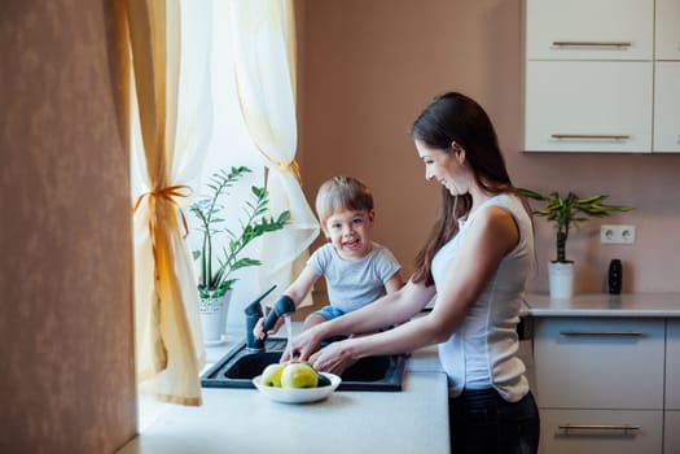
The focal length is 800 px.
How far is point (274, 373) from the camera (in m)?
1.74
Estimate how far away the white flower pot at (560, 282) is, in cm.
333.6
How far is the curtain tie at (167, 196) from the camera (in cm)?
145.0
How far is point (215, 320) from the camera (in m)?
2.38
